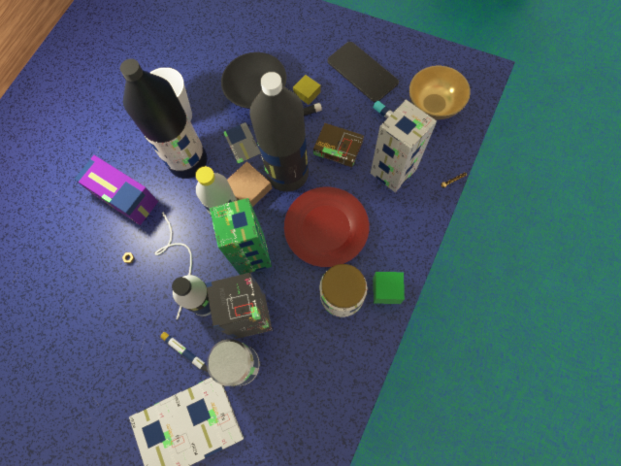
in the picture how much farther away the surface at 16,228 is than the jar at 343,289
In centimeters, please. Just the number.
16.3
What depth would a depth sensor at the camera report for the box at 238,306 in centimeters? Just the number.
69.9
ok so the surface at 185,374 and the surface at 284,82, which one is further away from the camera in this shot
surface at 284,82
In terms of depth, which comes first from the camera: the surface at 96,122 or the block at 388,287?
block at 388,287
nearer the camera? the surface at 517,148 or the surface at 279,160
surface at 279,160
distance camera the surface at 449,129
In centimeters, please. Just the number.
99.0
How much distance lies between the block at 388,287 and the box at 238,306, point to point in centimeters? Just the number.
28.7
